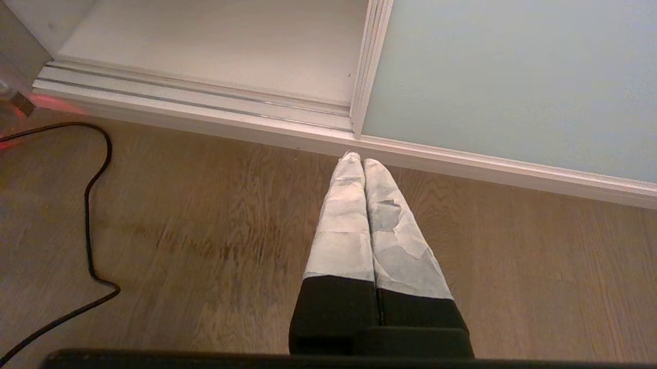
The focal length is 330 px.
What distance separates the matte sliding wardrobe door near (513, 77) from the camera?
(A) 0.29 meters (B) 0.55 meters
B
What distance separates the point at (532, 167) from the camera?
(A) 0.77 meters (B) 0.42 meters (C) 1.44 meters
A
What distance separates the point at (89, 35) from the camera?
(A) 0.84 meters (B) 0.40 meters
A
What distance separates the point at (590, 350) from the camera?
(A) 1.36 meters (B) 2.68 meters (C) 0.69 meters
C
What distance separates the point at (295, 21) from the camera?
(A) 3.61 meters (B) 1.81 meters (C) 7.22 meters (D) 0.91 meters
D
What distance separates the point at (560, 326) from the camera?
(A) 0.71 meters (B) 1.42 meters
A
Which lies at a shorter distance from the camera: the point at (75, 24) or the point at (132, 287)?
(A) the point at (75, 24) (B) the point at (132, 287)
B
